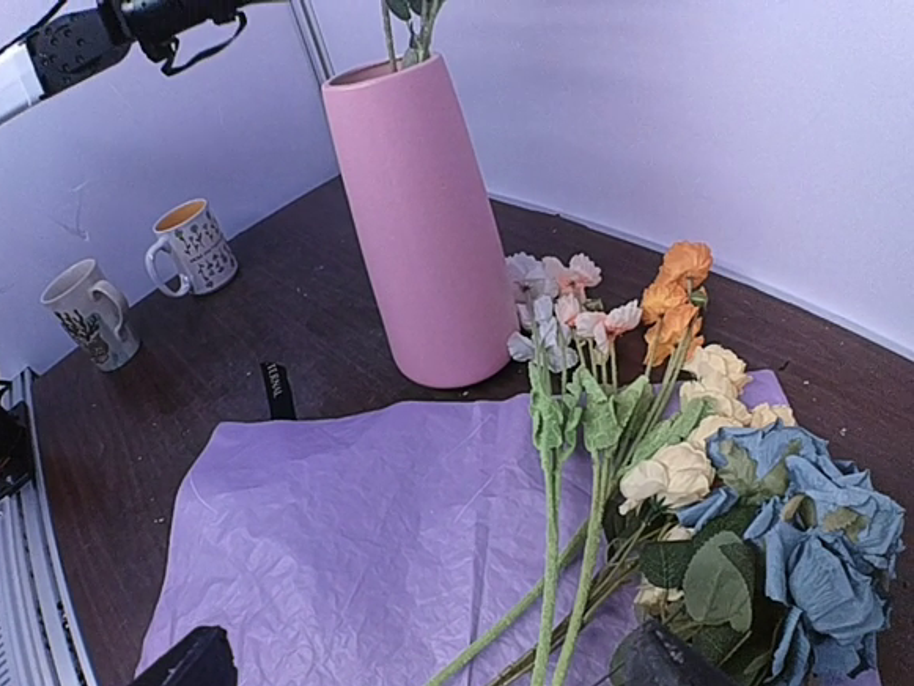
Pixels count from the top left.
Input: Leave the rightmost of the two items and take the other. Which one gets taken, the pale yellow rose seen at (762, 409) or the vase?
Output: The vase.
Input: Suppose a tracker confused the two and placed the vase at the pale yellow rose seen at (762, 409)'s location. In the image, is its error toward the left or right?
Output: Right.
Input: Cropping away the upper part of the picture bit by bit, which of the vase or the pale yellow rose seen at (762, 409) is the last to remain?
Output: The pale yellow rose.
